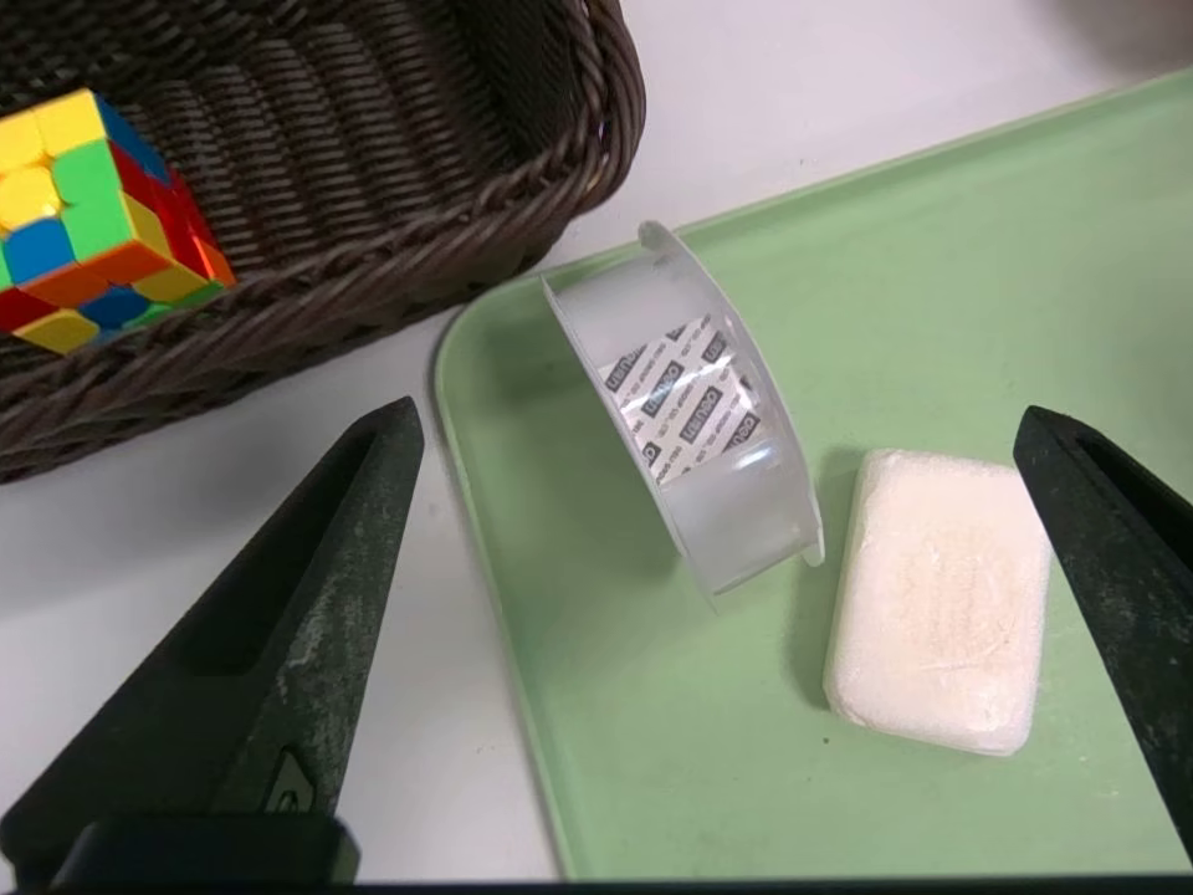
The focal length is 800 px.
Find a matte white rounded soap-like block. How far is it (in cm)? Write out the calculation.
Pixel: (941, 598)
Opposite edges: (921, 741), (968, 459)
Span in the image = √((968 − 921)² + (741 − 459)²) = 286 px
Real span ≈ 8.5 cm
Distance from the camera = focal length × real span / span in the image = 800 × 8.5 / 286 = 23.8 cm
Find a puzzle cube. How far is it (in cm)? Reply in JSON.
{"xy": [63, 216], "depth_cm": 23.2}
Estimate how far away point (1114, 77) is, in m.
0.307
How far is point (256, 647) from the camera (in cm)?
7.8
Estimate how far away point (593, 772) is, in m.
0.258
